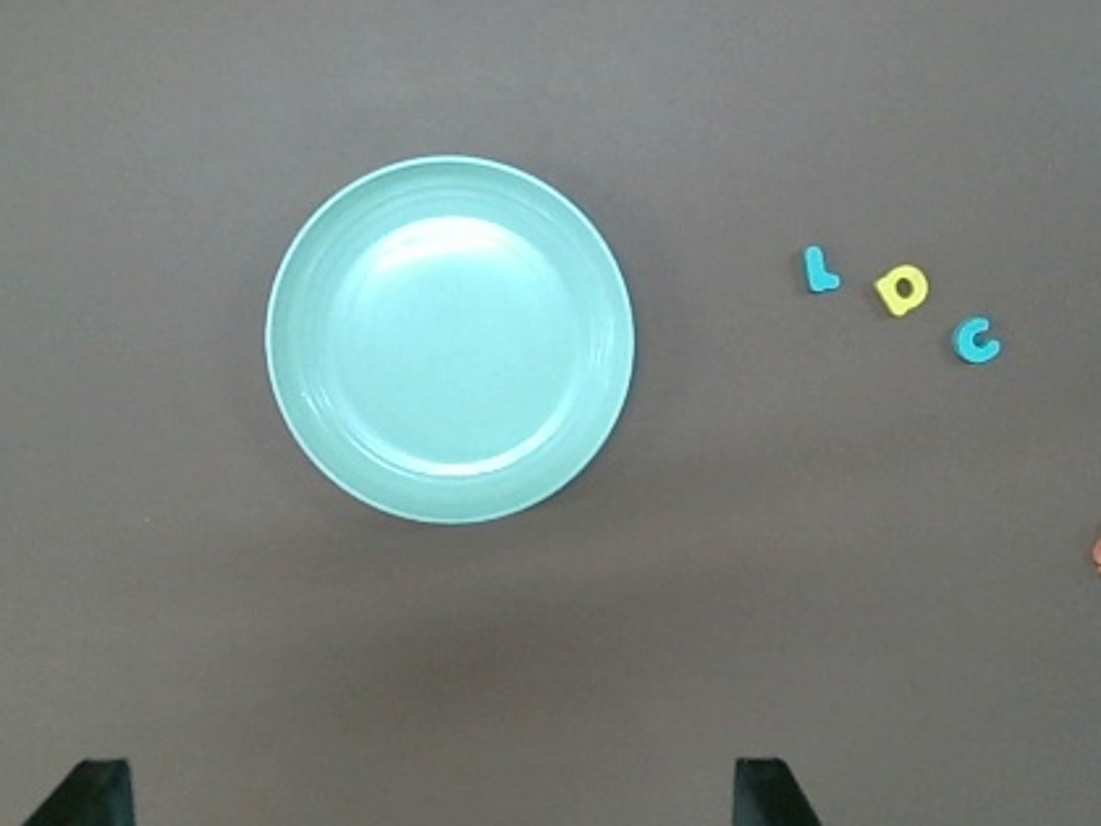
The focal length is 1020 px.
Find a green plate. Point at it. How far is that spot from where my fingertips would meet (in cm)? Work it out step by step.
Where the fingertips would meet: at (437, 781), depth ≈ 16.4 cm
Green plate: at (449, 321), depth ≈ 56.2 cm
Ahead = object depth − fingertip depth = 56.2 − 16.4 = 39.8 cm
Right of the fingertips ≈ -1.8 cm
Down from the fingertips ≈ -10.4 cm
Total distance = √(ahead² + right² + down²) = √(39.8² + (-1.8)² + (-10.4)²) = 41.2 cm
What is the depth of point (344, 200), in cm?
53.8
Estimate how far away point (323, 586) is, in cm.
58.8
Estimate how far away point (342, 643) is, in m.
0.592
